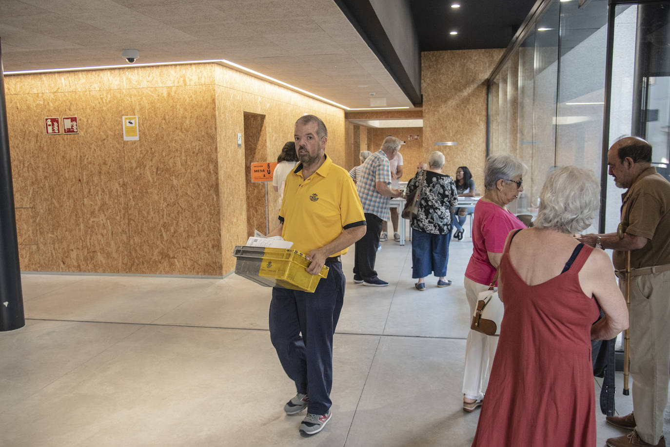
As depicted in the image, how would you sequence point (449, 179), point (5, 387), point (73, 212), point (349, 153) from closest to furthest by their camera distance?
point (5, 387) → point (449, 179) → point (73, 212) → point (349, 153)

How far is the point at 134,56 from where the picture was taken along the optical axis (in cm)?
577

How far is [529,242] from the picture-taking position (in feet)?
6.19

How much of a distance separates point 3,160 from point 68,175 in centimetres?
241

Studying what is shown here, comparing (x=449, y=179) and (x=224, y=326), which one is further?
(x=449, y=179)

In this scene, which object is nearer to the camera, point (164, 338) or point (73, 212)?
point (164, 338)

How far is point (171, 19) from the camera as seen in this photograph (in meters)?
4.34

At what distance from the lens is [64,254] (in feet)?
24.0

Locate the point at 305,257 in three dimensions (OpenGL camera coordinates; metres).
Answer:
(-0.14, -0.16, -2.60)

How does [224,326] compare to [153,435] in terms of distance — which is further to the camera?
[224,326]

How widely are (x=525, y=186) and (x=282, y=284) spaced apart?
4.07 m

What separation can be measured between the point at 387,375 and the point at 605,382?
5.22ft

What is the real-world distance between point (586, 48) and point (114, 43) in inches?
168

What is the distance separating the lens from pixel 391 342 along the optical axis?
4.42 metres

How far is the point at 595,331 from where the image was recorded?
1969mm

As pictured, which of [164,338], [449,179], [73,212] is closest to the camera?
[164,338]

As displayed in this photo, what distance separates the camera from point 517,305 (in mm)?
1888

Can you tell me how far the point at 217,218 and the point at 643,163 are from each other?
17.0ft

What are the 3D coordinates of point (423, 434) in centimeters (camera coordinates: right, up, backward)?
(49, -118, -296)

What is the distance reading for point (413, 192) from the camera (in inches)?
238

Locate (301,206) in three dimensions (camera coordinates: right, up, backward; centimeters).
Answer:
(-18, 9, -286)

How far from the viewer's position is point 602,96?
3.64 meters

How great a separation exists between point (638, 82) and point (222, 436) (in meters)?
3.45
